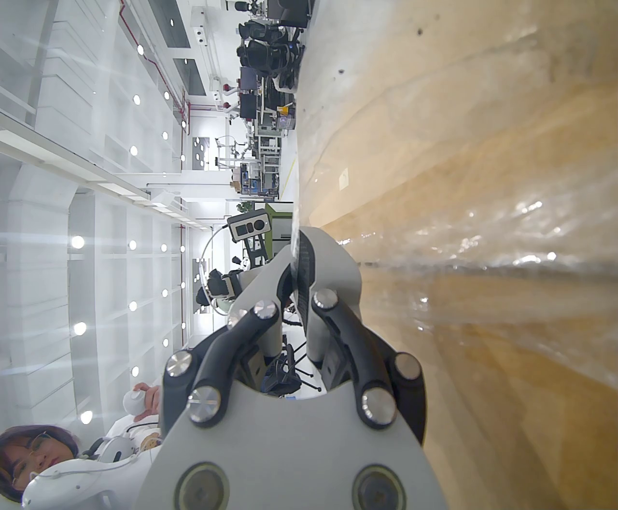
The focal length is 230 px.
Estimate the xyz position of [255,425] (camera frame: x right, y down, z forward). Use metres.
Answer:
(-0.011, 0.042, 0.052)

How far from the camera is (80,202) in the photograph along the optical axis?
3719 millimetres

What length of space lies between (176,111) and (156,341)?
19.081ft

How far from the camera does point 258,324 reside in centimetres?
8.1

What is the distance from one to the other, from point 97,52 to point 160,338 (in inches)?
227.87

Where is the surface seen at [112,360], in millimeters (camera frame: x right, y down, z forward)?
(-3553, 2118, 4117)

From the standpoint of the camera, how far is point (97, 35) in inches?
127.13

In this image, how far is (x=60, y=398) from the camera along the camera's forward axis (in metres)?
3.154

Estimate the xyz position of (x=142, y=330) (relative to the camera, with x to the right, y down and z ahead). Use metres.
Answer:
(-3.548, 1.862, 5.001)

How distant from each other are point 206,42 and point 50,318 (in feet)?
18.112

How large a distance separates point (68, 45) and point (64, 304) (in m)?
3.805

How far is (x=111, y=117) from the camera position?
3949 millimetres

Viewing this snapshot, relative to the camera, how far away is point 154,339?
532.6 centimetres

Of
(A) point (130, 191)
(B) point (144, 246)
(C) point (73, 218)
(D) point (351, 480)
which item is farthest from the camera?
(B) point (144, 246)

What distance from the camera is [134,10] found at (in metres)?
3.874

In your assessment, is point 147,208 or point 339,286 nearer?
point 339,286

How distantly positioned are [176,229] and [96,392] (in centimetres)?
422.3

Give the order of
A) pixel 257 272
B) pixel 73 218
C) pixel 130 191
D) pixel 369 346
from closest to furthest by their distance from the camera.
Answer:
pixel 369 346, pixel 257 272, pixel 73 218, pixel 130 191

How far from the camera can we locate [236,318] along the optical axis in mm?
85

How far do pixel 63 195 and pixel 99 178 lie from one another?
570 mm

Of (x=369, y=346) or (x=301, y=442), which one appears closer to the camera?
(x=301, y=442)

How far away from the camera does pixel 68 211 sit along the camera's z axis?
3.464 m

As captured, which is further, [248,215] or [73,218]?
[73,218]
